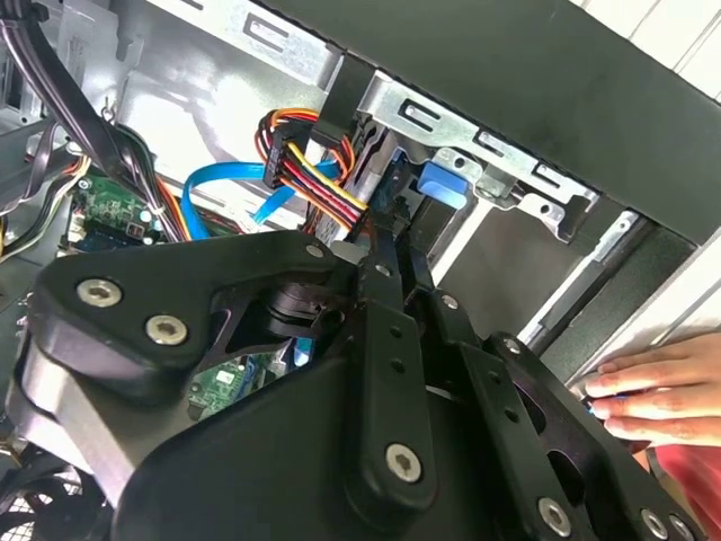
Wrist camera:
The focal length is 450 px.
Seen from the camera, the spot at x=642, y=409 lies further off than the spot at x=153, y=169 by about 4.8 inches.
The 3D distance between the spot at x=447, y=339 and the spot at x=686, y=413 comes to 13.6 inches.
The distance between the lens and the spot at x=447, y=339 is 4.2 inches.
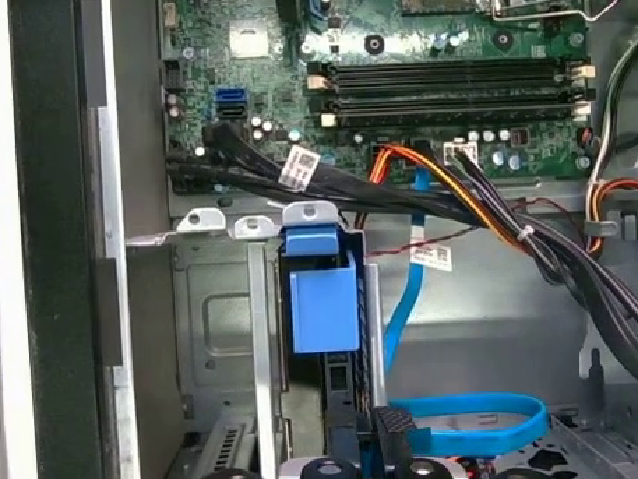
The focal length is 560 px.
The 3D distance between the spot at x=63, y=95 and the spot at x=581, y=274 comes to 8.7 inches.
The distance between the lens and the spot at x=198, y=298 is 13.0 inches.
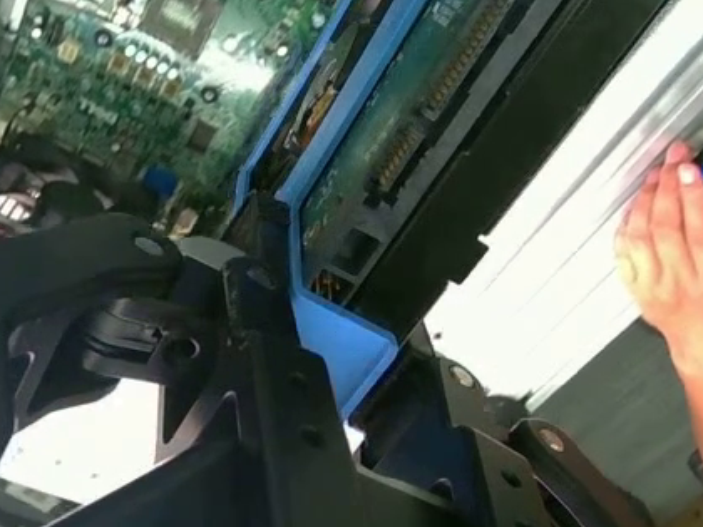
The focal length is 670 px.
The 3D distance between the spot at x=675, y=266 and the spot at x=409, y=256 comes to 18.2 inches.
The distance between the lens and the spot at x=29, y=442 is 24.8 inches.
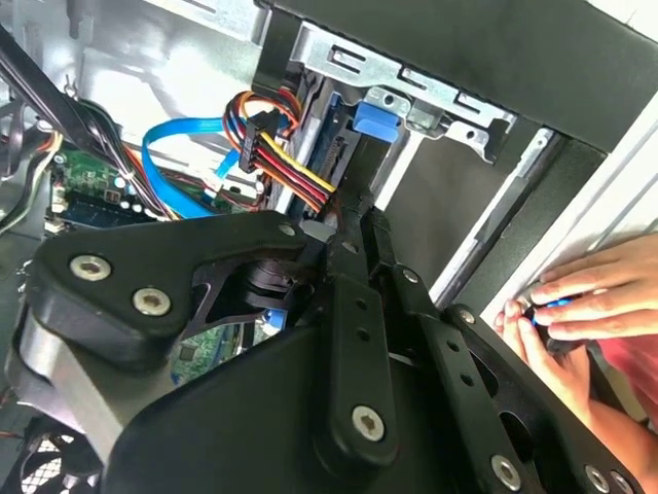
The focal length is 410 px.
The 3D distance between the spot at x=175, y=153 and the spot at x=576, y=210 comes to 14.0 inches.
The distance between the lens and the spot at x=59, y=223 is 12.0 inches.
